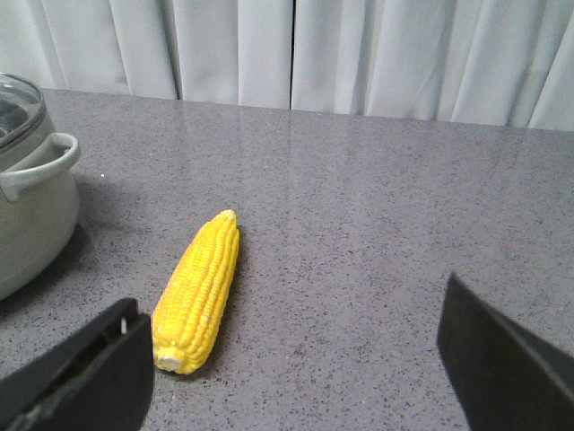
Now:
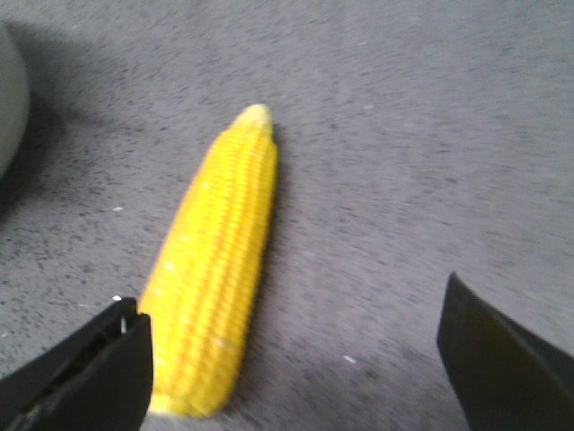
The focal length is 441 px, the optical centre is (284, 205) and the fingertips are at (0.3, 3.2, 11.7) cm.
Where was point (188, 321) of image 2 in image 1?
[187, 305]
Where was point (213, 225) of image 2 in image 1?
[202, 262]
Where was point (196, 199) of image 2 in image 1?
[191, 252]
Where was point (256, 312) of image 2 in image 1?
[224, 323]
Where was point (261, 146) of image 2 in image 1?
[231, 228]
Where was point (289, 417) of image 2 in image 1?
[246, 378]
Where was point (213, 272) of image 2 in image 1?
[202, 285]
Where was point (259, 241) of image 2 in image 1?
[229, 276]
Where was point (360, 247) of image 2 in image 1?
[292, 288]
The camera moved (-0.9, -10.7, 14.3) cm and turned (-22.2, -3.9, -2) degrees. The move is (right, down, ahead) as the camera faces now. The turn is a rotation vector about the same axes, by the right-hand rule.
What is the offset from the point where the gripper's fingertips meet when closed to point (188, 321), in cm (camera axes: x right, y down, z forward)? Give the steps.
Same point in image 1: (187, 305)
Lens distortion: small
With the camera's turn undone = (187, 305) rotated by (22.2, 3.9, 2) degrees = (219, 129)
Parallax in y = 129 - 321 = -192 px
Pixels from centre = 129 - 205 = -76 px
Depth = (focal length · move down - pixels from centre · move ahead) / parallax = (441 · (-10.7) - (-76) · 14.3) / (-192) = (-4718.7 - (-1086.8)) / (-192) = -3631.9 / (-192) = 18.9 cm
Right of the camera = (x - centre x) · depth / focal length = (188 - 284) · 18.9 / 441 = -4.1 cm
Down from the camera = (y - centre y) · depth / focal length = (321 - 205) · 18.9 / 441 = 5.0 cm
Offset = (right, down, depth) - fingertips = (-4.1, 5.0, 18.9) - (0.3, 3.2, 11.7) = (-4.4, 1.8, 7.2) cm
Between the fingers? no
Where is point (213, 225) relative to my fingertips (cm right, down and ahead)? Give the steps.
Same point in image 1: (202, 262)
Lens distortion: small
With the camera's turn undone = (202, 262) rotated by (22.2, 3.9, 2) degrees = (232, 86)
Parallax in y = 86 - 225 = -139 px
Pixels from centre = 86 - 205 = -119 px
Depth = (focal length · move down - pixels from centre · move ahead) / parallax = (441 · (-10.7) - (-119) · 14.3) / (-139) = (-4718.7 - (-1701.7)) / (-139) = -3017 / (-139) = 21.7 cm
Right of the camera = (x - centre x) · depth / focal length = (213 - 284) · 21.7 / 441 = -3.5 cm
Down from the camera = (y - centre y) · depth / focal length = (225 - 205) · 21.7 / 441 = 1.0 cm
Offset = (right, down, depth) - fingertips = (-3.5, 1.0, 21.7) - (0.3, 3.2, 11.7) = (-3.8, -2.2, 10.0) cm
Between the fingers? no
